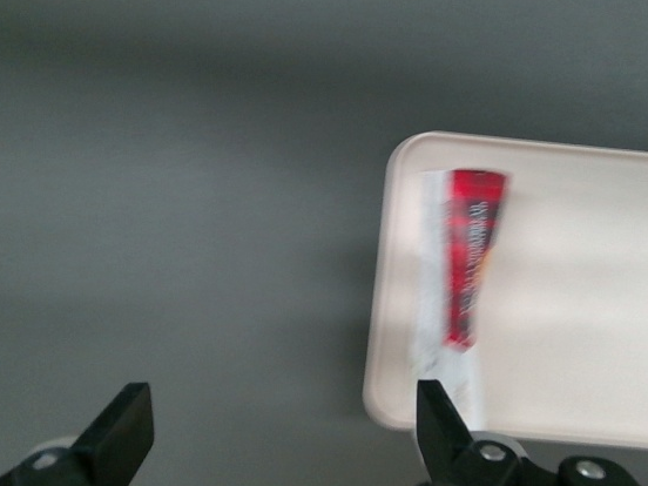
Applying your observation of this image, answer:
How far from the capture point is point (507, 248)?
413mm

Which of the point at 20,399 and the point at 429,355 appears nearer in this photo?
the point at 429,355

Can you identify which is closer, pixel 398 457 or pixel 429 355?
pixel 429 355

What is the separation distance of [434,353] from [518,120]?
8.48 inches

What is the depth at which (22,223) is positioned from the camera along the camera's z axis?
40.6cm

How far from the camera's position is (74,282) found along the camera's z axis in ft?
1.356

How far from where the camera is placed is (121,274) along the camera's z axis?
413mm

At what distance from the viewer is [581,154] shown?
0.404 m

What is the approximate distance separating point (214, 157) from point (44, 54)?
172 millimetres

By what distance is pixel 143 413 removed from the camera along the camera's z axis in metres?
0.140

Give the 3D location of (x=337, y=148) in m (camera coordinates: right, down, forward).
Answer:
(0.012, -0.083, 0.401)

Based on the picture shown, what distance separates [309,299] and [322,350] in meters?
0.050

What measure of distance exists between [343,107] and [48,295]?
0.320m

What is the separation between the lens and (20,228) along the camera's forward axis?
40.7 centimetres

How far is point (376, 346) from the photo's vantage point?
0.421 meters

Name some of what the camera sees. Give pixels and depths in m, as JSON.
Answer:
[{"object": "tray", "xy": [592, 304], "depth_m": 0.421}]

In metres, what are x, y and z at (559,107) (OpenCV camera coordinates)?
(0.206, -0.119, 0.399)
